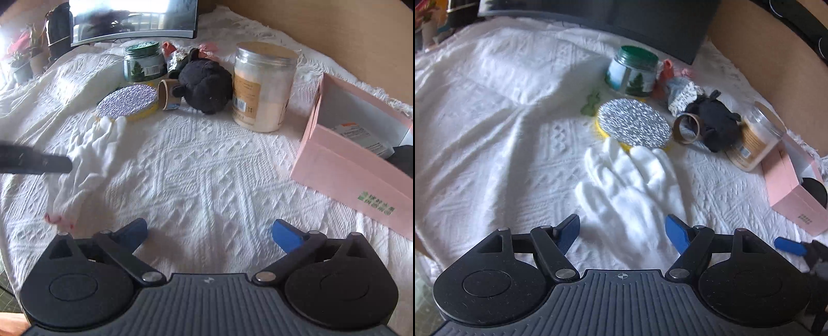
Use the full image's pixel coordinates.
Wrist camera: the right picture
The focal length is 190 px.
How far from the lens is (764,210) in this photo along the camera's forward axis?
0.789 ft

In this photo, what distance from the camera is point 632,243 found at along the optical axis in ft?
0.514

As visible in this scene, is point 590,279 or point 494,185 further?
point 494,185

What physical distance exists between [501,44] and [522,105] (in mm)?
184

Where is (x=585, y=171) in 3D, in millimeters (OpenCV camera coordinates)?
(-38, 1, 200)

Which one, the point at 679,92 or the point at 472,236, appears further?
the point at 679,92

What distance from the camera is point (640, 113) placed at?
0.266 m

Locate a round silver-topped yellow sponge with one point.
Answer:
(634,123)

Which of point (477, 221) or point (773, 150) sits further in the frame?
point (773, 150)

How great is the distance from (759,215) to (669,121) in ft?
0.683

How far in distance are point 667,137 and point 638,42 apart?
0.731ft

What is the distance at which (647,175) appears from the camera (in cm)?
20.3

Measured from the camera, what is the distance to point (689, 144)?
27.9 centimetres

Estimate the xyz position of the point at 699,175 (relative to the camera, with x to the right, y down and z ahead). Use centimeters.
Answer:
(10.2, 0.7, 24.2)

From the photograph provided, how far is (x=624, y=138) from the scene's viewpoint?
0.744ft

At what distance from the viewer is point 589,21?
0.313 metres

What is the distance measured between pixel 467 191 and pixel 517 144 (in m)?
0.075

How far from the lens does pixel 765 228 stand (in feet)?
0.710

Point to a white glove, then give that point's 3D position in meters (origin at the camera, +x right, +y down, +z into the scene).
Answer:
(632, 186), at (0.009, 0.016, 0.185)
